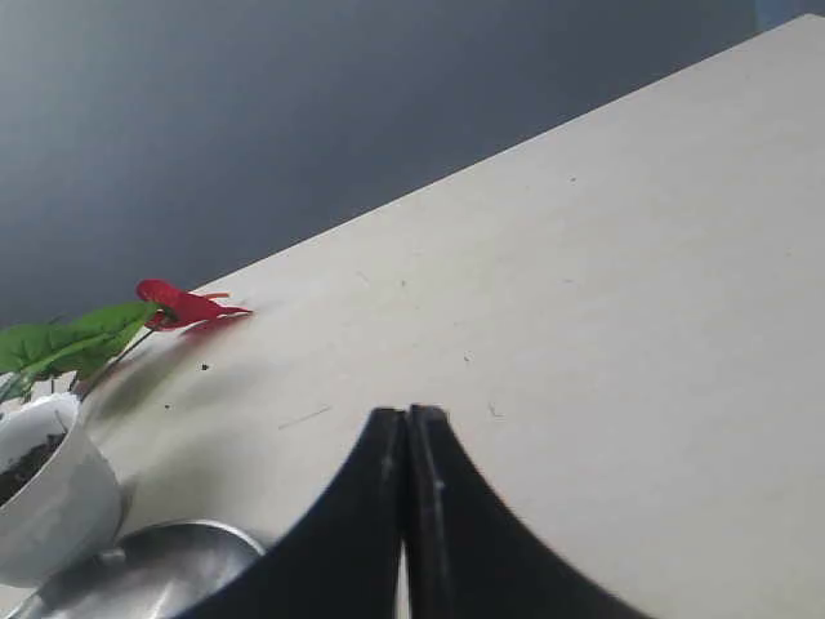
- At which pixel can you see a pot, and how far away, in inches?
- (50, 503), 15.3 inches
